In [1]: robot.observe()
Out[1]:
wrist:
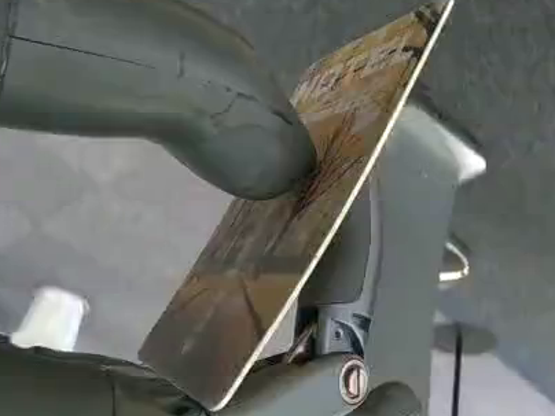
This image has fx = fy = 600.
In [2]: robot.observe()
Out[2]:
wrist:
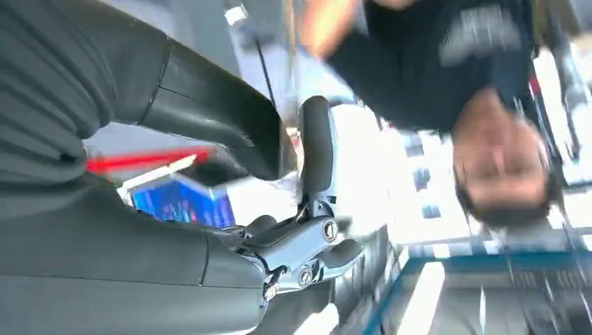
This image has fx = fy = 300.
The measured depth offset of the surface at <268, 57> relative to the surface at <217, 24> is 1.36 m.
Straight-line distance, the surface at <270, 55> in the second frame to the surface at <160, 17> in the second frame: 1.11 m.
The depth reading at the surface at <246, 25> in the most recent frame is 2.04 m.
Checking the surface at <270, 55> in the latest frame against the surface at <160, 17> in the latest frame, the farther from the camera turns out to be the surface at <270, 55> in the latest frame.
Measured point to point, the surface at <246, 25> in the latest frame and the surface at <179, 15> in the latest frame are 0.92 m apart.
